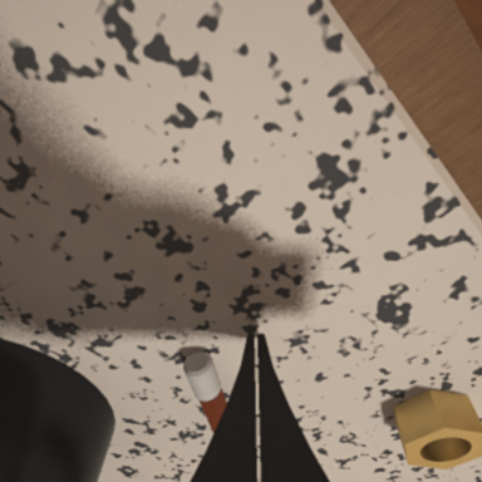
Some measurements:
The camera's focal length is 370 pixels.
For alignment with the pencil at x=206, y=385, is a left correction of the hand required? Yep
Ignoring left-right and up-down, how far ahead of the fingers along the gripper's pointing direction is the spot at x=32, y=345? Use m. 0.006m
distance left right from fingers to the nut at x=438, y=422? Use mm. 59mm right
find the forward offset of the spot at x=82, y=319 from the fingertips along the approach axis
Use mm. 5mm
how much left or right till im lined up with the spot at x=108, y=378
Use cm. 5.1cm left
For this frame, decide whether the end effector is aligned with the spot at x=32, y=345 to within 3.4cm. Nope
